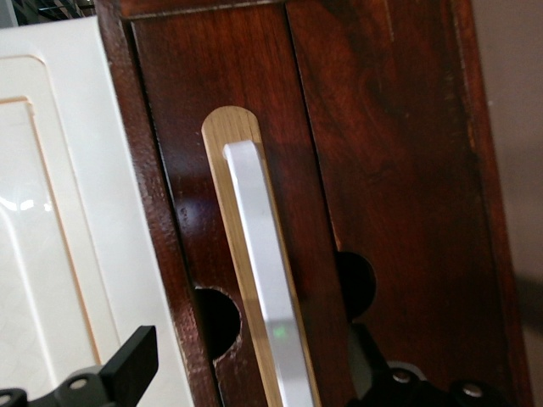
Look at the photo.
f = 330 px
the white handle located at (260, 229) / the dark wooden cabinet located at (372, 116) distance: 9 centimeters
